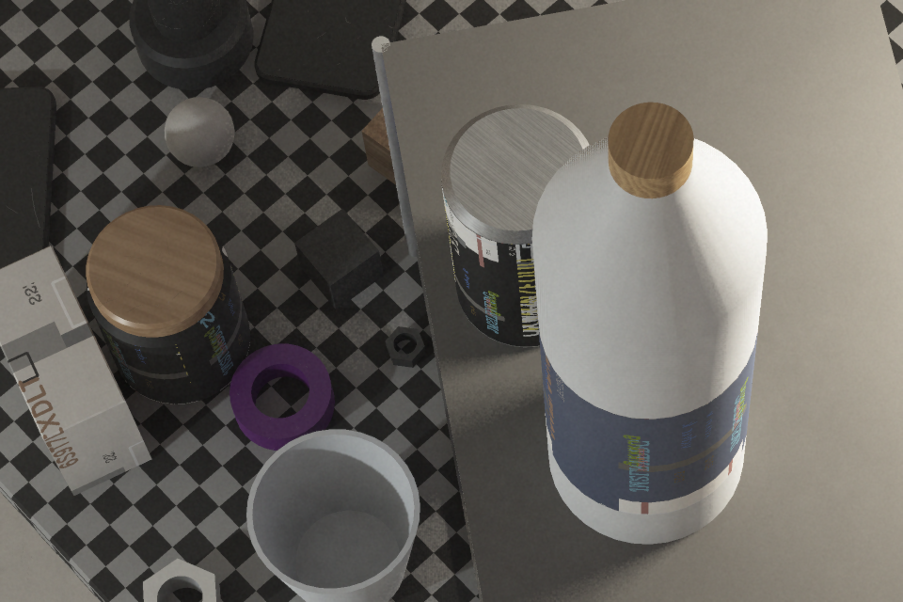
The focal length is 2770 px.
**Question:** Give me the range from the camera to the nut at <405, 336>. Give it in metres. Answer in a sentence.
**Answer:** The camera's distance to the nut at <405, 336> comes out to 1.54 m.

**Question:** How far away from the viewer does the block at <340, 259> sit, in metres? Answer in a sentence.
**Answer:** Measured from the camera, the block at <340, 259> is 1.53 m away.

**Question:** How far is point <182, 24> from me, looking through this camera, in metres? Answer in a sentence.
**Answer:** The distance between the lens and point <182, 24> is 1.57 m.

**Question:** Distance of the ball at <199, 132> from camera < 1 m? Return a boolean.
**Answer:** false

**Question:** Along the viewing direction, how far away is point <374, 268>, in metres? Answer in a sentence.
**Answer:** The depth of point <374, 268> is 1.54 m.

**Question:** depth from camera for point <59, 533>
Give it in metres. Answer in a sentence.
**Answer:** The camera sees point <59, 533> at a depth of 1.51 m.

**Question:** Determine the distance from the block at <340, 259> to point <59, 533>. Give it in metres. Answer in a sentence.
**Answer:** The vector from the block at <340, 259> to point <59, 533> has a length of 0.21 m.

